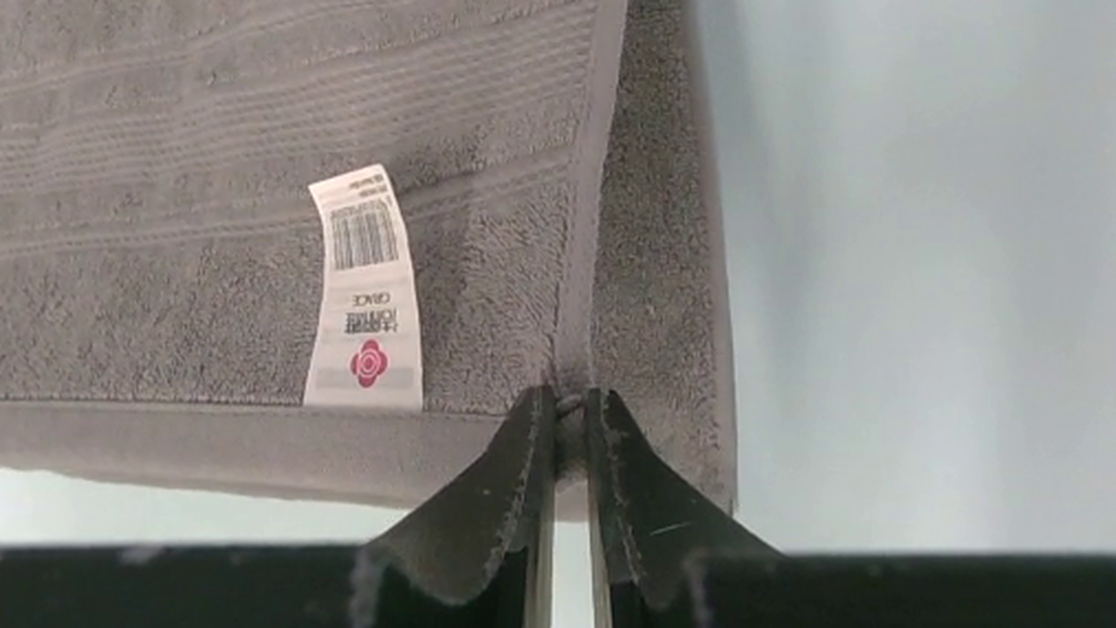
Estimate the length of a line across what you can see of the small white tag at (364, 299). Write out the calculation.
Real size ~ 5.7 cm
Edges: (364, 168), (364, 408)
Apparent size = 408 - 168 = 240 px
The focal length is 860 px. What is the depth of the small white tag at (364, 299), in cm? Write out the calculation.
Depth = focal length * real size / apparent size = 860 * 5.7 / 240 = 20.4 cm
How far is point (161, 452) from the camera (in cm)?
21.7
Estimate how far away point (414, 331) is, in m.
0.18
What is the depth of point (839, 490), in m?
0.25
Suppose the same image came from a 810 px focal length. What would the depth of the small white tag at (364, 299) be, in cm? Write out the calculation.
Depth = focal length * real size / apparent size = 810 * 5.7 / 240 = 19.2 cm
